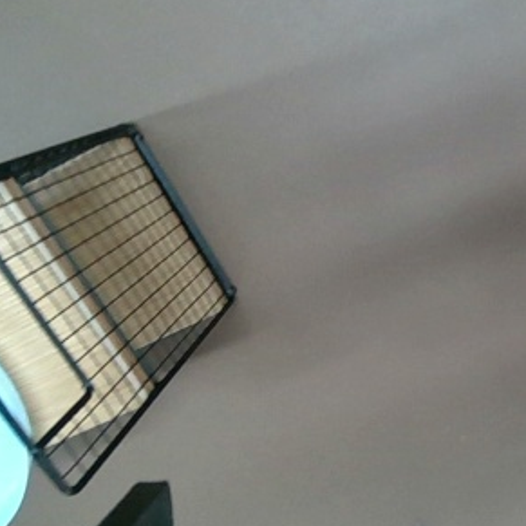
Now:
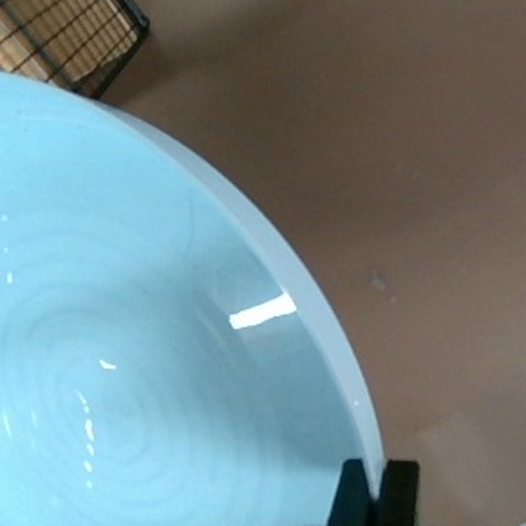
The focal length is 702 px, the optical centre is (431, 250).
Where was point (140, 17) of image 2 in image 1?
[228, 287]
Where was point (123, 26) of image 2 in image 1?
[214, 297]
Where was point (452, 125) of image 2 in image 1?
[501, 397]
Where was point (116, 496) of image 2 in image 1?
out of view
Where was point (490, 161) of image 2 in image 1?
out of view
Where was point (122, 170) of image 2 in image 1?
out of view
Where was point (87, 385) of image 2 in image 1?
out of view
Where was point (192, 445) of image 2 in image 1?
out of view
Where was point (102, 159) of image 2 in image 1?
out of view
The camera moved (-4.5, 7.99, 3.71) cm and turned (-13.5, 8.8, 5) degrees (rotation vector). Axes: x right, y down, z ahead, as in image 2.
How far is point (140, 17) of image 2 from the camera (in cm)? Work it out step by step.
Same point in image 1: (228, 287)
Lens distortion: small
Without the rotation = (228, 287) rotated by (13.5, -8.8, -5) degrees = (98, 141)
Shift in y = 141 - 17 = 124 px
Pixels from centre = 141 - 250 = -109 px
Depth = (focal length * move down - pixels from centre * move ahead) / shift = (702 * 7.99 - (-109) * 3.71) / 124 = (5608.98 - (-404.39)) / 124 = 6013.37 / 124 = 48.5 cm
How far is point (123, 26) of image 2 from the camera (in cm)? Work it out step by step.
Same point in image 1: (214, 297)
Lens distortion: small
Without the rotation = (214, 297) rotated by (13.5, -8.8, -5) degrees = (84, 153)
Shift in y = 153 - 26 = 127 px
Pixels from centre = 153 - 250 = -97 px
Depth = (focal length * move down - pixels from centre * move ahead) / shift = (702 * 7.99 - (-97) * 3.71) / 127 = (5608.98 - (-359.87)) / 127 = 5968.85 / 127 = 47.0 cm
